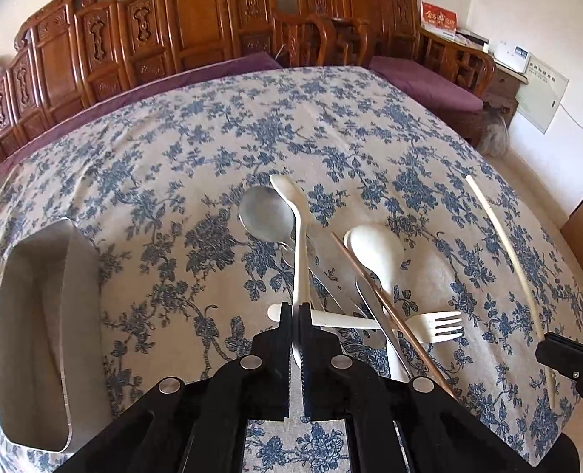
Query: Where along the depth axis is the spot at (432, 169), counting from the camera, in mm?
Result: The camera is 307 millimetres from the spot at (432, 169).
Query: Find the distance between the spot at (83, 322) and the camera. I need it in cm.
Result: It's 15.2 centimetres away.
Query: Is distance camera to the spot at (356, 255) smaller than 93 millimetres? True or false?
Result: false
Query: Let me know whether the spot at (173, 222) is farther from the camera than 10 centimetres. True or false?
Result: true
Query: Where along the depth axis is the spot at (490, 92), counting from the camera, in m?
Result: The camera is 0.915 metres from the spot at (490, 92).
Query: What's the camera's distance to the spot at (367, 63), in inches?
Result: 25.2 inches from the camera.
